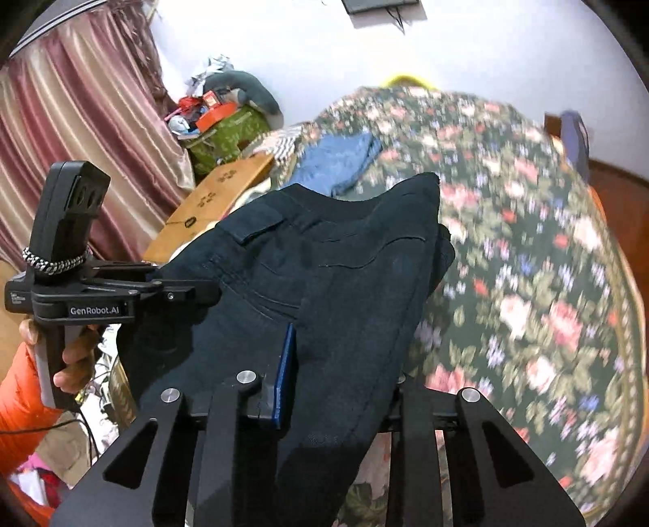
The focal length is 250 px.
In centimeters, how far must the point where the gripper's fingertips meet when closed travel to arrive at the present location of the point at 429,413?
7.8

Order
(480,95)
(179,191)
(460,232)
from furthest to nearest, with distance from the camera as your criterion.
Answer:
(179,191), (480,95), (460,232)

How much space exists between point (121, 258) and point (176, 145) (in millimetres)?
871

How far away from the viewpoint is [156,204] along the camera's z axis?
1404mm

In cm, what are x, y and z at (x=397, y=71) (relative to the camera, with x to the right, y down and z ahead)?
(45.4, -111.6, 103.2)

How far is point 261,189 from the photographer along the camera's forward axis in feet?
2.04

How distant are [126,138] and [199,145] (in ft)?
1.82

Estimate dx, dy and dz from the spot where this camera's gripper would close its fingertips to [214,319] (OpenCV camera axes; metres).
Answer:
(-0.071, -0.002, 0.031)

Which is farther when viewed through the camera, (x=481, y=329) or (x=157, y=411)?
(x=481, y=329)

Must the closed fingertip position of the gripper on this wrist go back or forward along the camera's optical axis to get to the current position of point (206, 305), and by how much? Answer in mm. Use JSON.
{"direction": "forward", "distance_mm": 39}

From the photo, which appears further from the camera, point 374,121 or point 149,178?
point 149,178

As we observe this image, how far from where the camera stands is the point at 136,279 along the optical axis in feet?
0.58

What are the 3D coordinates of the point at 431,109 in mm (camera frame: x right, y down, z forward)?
(302, -422, 512)

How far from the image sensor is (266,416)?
0.203ft

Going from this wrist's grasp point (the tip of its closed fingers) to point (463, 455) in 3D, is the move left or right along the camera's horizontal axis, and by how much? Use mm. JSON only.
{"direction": "right", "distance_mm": 39}

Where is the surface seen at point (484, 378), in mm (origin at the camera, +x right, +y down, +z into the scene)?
(140, 90, 160)

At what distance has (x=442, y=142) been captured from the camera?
0.43 meters

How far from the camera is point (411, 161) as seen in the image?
37.4 cm

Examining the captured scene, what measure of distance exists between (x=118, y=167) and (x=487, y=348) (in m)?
1.87

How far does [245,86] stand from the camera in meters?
1.26

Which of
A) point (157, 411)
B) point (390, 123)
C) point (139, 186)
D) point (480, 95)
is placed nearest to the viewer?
point (157, 411)

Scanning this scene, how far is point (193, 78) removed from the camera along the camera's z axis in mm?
1245

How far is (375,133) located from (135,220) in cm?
150.3

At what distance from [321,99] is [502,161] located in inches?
55.42

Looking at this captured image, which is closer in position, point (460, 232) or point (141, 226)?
point (460, 232)

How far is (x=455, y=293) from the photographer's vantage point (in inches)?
8.61

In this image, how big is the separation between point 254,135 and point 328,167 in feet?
4.26
